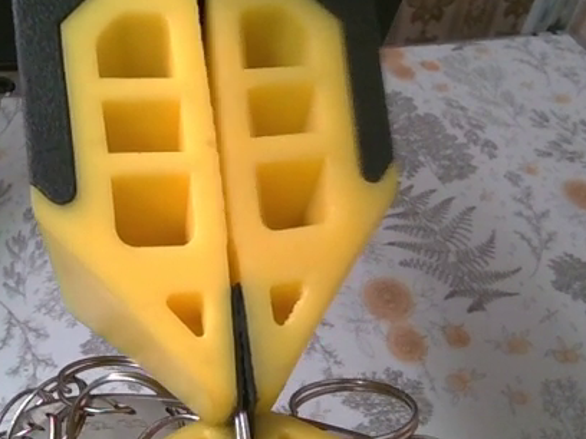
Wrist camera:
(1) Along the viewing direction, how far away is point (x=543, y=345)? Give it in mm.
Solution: Roughly 430 millimetres.
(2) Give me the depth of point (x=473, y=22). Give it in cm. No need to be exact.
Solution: Roughly 81 centimetres.
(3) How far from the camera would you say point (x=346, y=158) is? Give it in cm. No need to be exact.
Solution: Roughly 8 centimetres.
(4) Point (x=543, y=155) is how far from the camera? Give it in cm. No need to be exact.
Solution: Roughly 59 centimetres.
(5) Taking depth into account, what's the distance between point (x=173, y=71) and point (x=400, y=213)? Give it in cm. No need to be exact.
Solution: Roughly 45 centimetres.
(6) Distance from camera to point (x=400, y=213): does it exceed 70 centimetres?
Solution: No.
